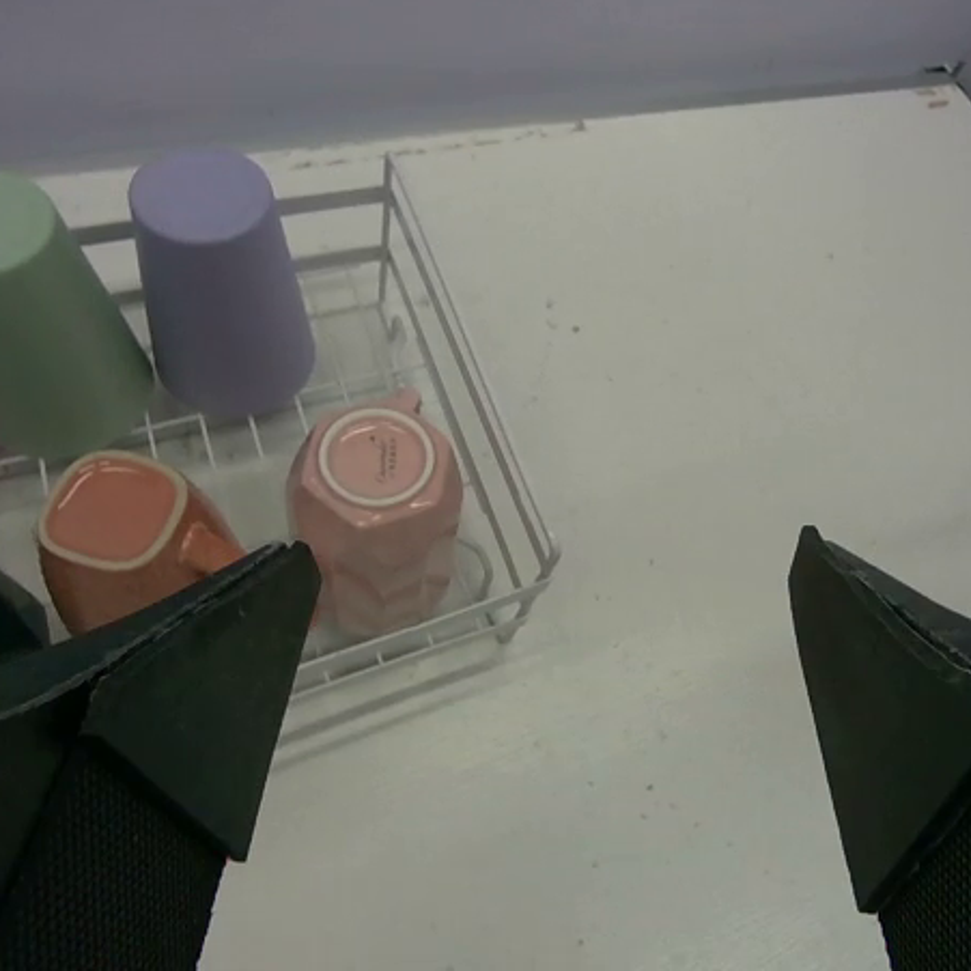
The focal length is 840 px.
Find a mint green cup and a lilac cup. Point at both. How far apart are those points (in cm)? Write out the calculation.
Mint green cup: pixel (50, 367), depth ≈ 38.1 cm
Lilac cup: pixel (222, 298), depth ≈ 39.0 cm
Gap in the image plane ≈ 8.3 cm
Depth gap = 39.0 − 38.1 = 0.9 cm
Straight-line distance = √(gap in the image plane² + depth gap²) = √(8.3² + 0.9²) = 8.3 cm
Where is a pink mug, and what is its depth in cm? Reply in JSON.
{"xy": [375, 491], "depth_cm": 34.2}
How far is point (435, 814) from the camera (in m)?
0.430
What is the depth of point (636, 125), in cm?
73.0
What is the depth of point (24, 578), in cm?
44.1
